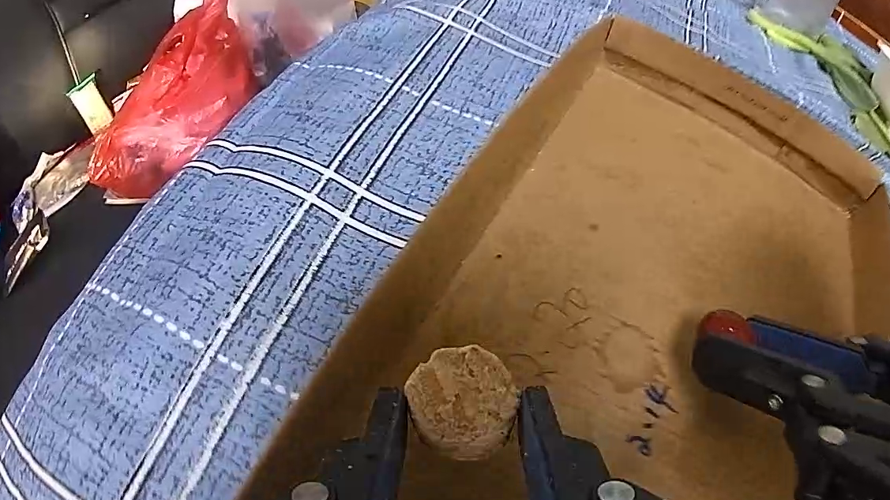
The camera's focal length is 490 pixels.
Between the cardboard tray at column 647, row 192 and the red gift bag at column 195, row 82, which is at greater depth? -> the red gift bag
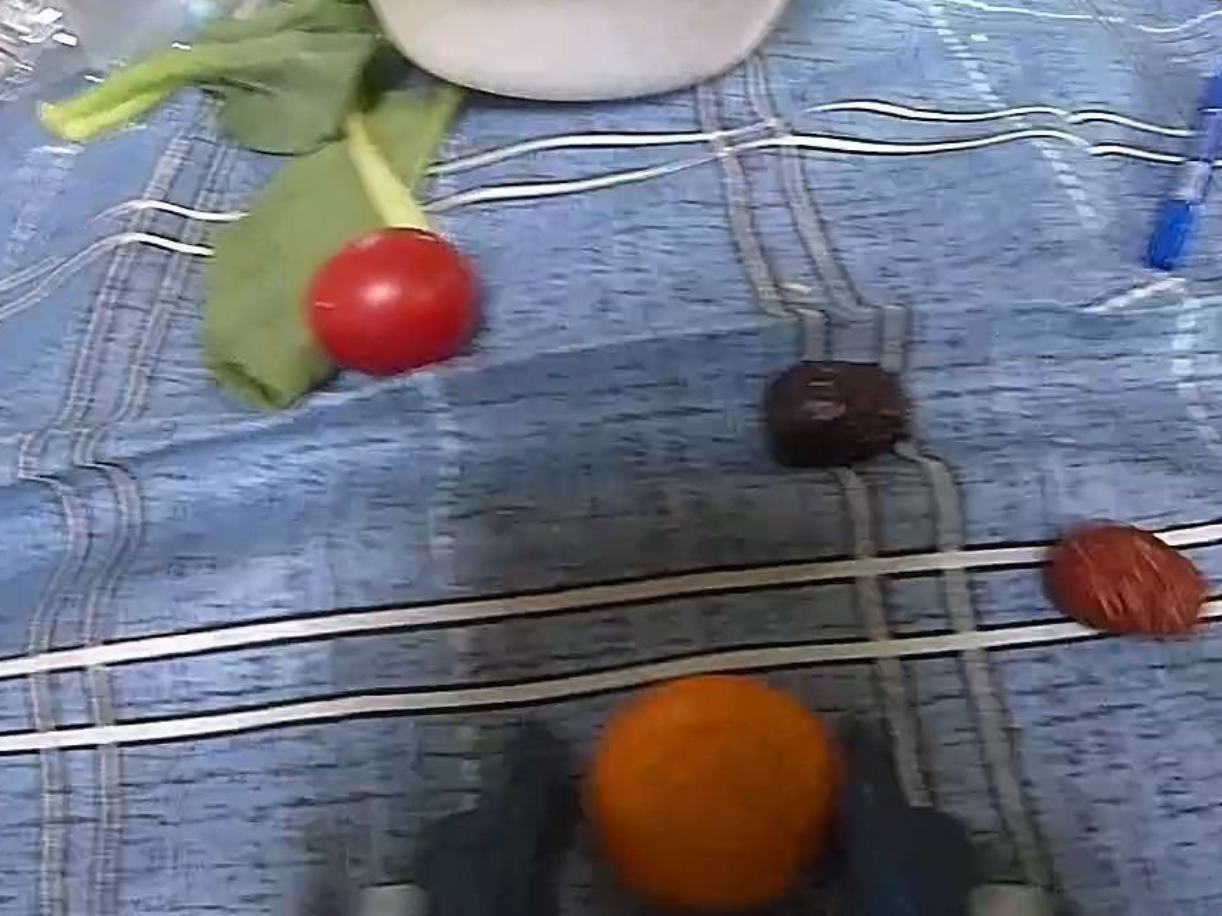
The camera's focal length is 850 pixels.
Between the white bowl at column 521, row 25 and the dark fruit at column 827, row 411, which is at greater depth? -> the white bowl
